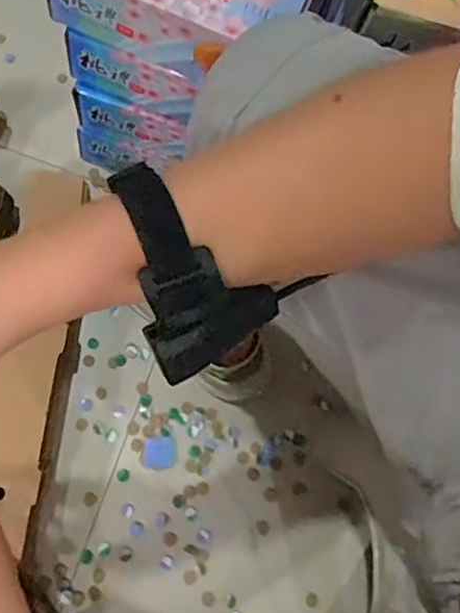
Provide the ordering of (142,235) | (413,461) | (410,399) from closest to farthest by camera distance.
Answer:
(142,235)
(410,399)
(413,461)

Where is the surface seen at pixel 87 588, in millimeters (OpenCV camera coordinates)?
(-178, 346, 810)

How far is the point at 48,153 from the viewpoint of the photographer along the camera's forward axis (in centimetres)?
96.4

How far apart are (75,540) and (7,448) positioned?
0.505 ft

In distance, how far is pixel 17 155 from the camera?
0.958 meters

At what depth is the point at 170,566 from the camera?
0.835m

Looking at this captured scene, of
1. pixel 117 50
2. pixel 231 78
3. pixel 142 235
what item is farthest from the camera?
pixel 117 50

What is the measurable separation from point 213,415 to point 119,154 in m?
0.398

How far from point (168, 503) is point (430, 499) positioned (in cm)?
42.0

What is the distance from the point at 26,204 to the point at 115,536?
470 millimetres

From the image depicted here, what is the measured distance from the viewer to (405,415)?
462mm

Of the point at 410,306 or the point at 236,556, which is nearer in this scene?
the point at 410,306

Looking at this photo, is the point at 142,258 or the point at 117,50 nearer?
the point at 142,258

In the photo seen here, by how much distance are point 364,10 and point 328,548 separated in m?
0.665

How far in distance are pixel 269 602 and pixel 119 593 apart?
0.620 feet

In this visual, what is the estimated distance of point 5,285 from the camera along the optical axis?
0.914 ft

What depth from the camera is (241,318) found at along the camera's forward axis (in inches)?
13.02

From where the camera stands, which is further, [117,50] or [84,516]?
[84,516]

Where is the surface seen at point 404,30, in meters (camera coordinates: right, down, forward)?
(0.148, -0.236, 0.530)

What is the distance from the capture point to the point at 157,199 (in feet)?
0.921

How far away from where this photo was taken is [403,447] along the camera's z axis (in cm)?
48.4

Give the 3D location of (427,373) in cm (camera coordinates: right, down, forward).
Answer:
(12.5, 4.1, 42.5)

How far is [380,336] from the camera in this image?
0.403 metres
